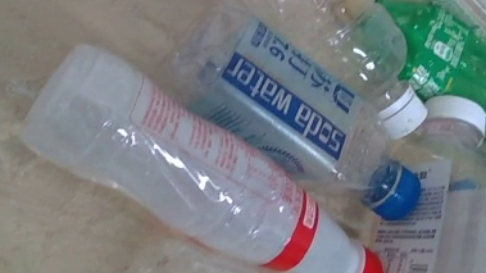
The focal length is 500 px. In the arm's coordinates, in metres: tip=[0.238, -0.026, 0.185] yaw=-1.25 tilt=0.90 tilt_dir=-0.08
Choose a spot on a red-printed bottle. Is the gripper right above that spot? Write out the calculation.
Red-printed bottle: at (101, 119)
Spot straight below the gripper: (81, 250)
Gap right in the image ≈ -0.009 m (measured parallel to the ground, though from here the point appears right of the landing spot)
Gap up in the image ≈ 0.050 m
Image right, in the arm's axes = (cos(yaw), sin(yaw)) = (cos(-1.25), sin(-1.25)) = (0.315, -0.949)
Image up, in the arm's axes = (-sin(yaw), cos(yaw)) = (0.949, 0.315)
Move = gap right · image right + gap up · image up = -0.009 · (0.315, -0.949) + 0.050 · (0.949, 0.315) = (0.045, 0.024) m
Target = tip + move = (0.238, -0.026) + (0.045, 0.024) = (0.283, -0.002) m
Length of the move = √(0.045² + 0.024²) = 0.051 m
Lined up (within 0.02 m)? 0.051 ≥ 0.02, so no
